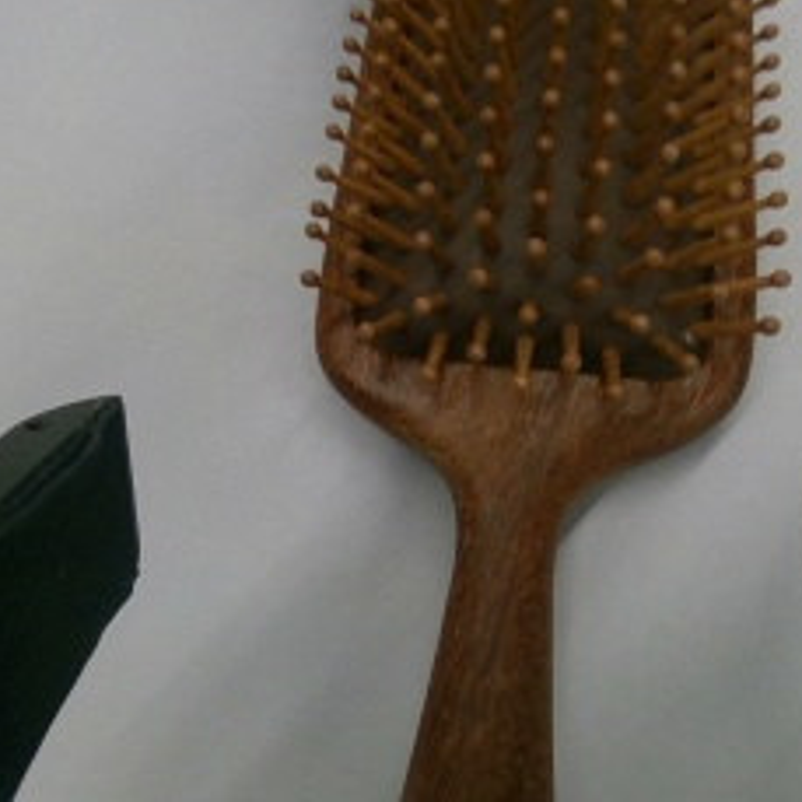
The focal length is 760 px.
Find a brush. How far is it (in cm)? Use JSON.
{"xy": [537, 281], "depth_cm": 13.4}
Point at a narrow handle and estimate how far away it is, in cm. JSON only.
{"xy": [481, 751], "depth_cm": 11.8}
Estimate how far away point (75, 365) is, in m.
0.166
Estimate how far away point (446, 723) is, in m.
0.120
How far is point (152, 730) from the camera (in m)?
0.139
